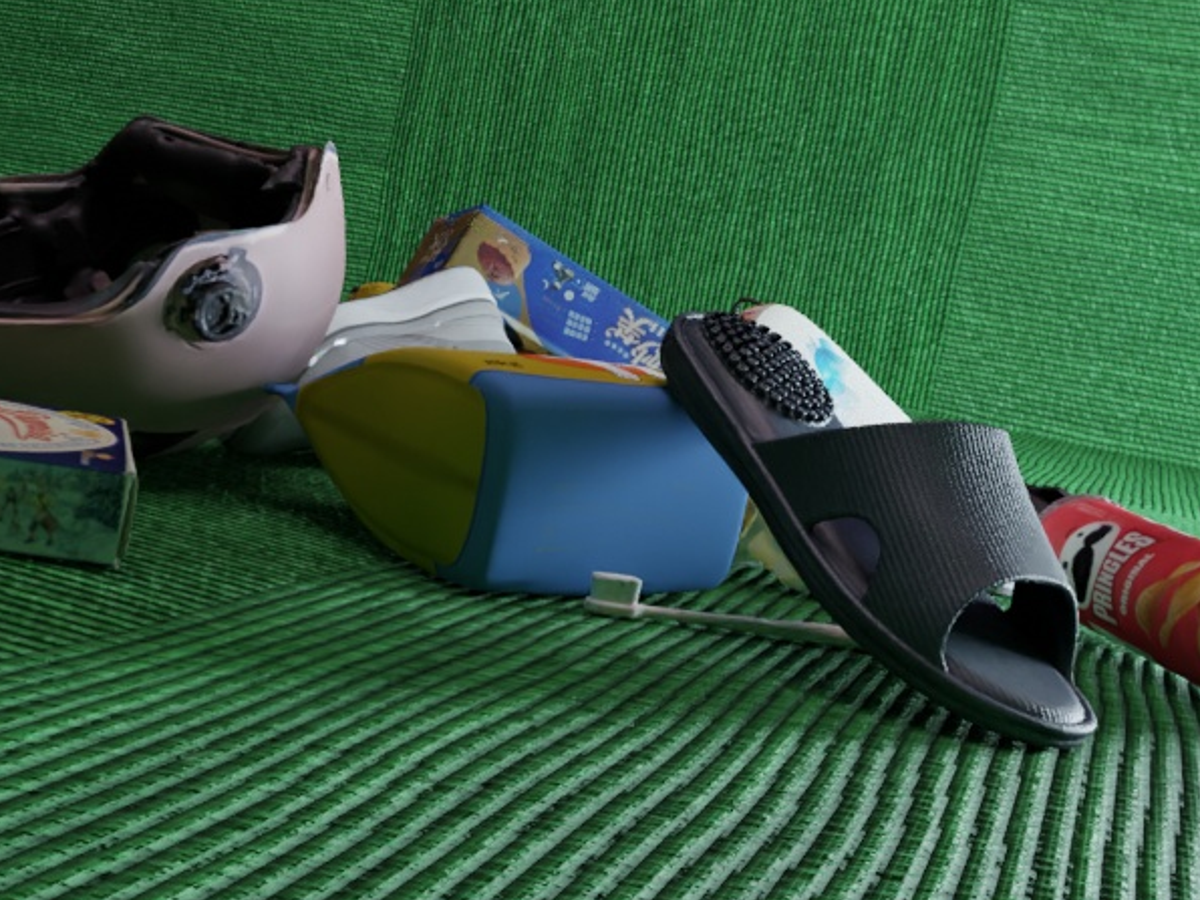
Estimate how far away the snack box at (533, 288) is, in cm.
140.0
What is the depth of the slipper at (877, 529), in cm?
77.4
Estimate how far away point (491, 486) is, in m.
0.857
